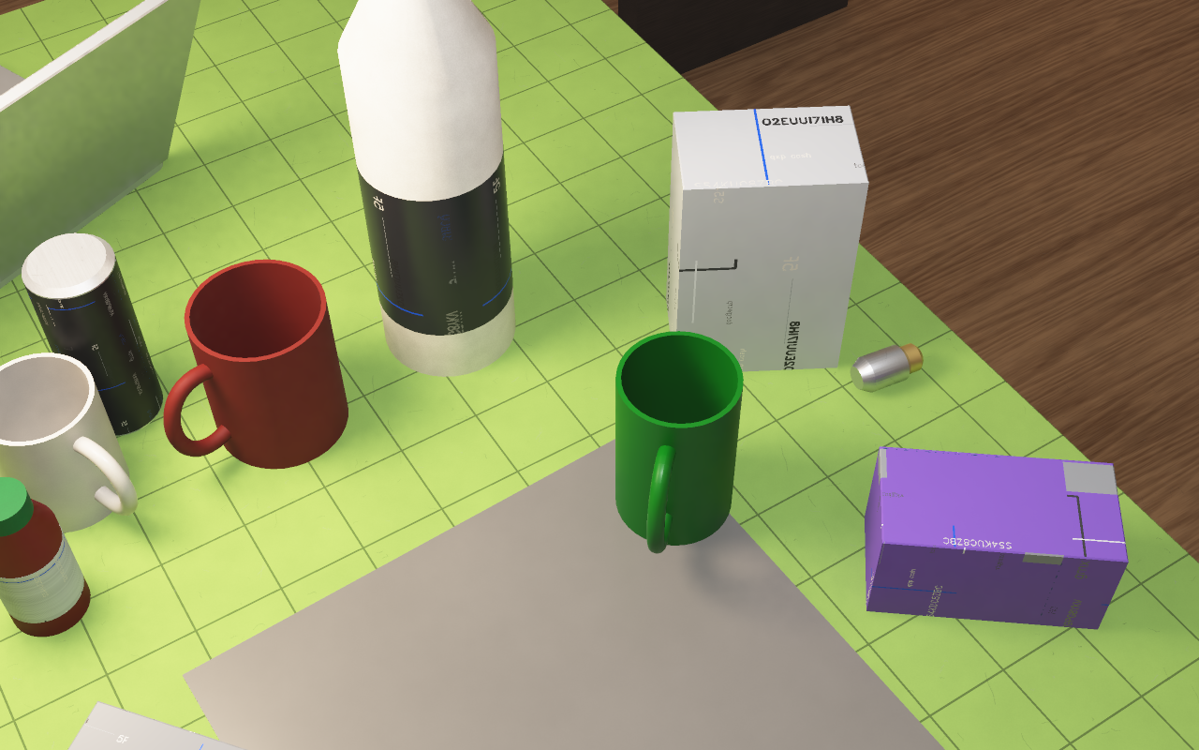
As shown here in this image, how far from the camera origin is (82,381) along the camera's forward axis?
90.4 cm

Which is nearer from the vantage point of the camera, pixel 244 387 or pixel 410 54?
pixel 410 54

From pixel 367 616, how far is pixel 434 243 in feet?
0.727

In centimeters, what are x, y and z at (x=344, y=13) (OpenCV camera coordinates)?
(-21.0, -29.8, 125.7)

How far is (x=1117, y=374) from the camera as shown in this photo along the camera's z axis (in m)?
2.057

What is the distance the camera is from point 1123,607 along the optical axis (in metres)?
0.879

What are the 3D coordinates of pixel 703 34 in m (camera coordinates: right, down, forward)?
(0.166, -0.546, 2.444)

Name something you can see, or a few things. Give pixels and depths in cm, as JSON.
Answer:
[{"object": "mug", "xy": [268, 391], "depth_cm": 89.3}]

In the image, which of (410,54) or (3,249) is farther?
(3,249)

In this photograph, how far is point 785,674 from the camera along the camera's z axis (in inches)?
33.51

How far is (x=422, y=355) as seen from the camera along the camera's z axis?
0.985 meters

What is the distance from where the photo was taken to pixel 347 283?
1.054 metres

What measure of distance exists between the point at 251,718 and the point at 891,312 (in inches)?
19.39

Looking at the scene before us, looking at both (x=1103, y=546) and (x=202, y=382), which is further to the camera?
(x=202, y=382)

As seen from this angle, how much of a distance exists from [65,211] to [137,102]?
0.100 meters

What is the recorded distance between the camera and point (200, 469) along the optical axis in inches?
37.36

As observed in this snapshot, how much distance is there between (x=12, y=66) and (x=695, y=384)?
662 mm

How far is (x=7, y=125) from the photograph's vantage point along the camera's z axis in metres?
0.877
